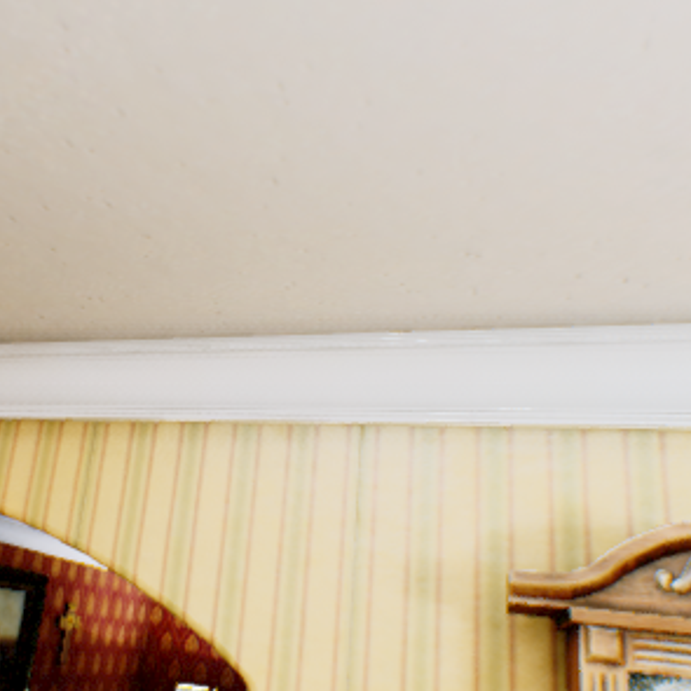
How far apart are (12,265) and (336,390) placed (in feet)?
2.93

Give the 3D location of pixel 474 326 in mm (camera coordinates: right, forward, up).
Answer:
(293, 1946, 39)

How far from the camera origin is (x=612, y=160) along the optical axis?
1.32 m

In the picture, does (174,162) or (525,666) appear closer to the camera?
(174,162)

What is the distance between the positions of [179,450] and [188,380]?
0.21 meters

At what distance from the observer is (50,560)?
7207mm

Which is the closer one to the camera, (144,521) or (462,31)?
(462,31)

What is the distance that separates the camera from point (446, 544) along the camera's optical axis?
74.5 inches

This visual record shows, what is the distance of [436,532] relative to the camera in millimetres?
1906

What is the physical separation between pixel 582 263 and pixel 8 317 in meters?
1.47

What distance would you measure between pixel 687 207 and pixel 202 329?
1140 millimetres

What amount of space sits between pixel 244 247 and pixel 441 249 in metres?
0.40

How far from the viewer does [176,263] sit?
1680 millimetres

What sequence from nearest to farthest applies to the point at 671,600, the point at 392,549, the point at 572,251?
1. the point at 671,600
2. the point at 572,251
3. the point at 392,549

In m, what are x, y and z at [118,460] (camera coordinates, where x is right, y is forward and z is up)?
(-0.68, 2.12, -0.34)

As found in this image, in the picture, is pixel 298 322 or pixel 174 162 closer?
pixel 174 162

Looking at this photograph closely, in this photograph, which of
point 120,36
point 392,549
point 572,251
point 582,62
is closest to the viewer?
point 120,36

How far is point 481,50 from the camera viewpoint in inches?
43.2

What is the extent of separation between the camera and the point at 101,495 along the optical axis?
208 centimetres

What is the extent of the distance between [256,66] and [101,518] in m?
1.43

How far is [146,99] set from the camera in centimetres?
117

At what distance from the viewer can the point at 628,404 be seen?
1.91m

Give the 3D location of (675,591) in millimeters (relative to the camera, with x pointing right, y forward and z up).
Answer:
(575, 1481, -450)
